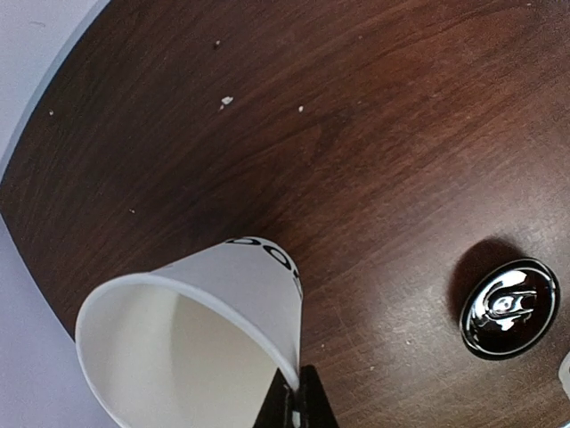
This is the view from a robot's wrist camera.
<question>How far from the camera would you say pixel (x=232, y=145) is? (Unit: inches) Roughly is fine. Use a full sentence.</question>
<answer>From where the picture was taken, pixel (x=232, y=145) is about 8in away.</answer>
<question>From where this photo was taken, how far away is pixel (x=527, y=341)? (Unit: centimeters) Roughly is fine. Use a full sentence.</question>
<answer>Looking through the camera, pixel (x=527, y=341) is about 18cm away.</answer>
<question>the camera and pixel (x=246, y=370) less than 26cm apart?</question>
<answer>yes</answer>
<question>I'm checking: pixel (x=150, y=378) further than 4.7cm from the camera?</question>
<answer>yes</answer>
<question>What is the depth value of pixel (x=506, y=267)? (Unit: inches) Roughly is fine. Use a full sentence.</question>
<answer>From where the picture was taken, pixel (x=506, y=267) is about 7in away.</answer>
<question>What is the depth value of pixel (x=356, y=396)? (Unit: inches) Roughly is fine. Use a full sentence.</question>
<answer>Looking through the camera, pixel (x=356, y=396) is about 10in away.</answer>
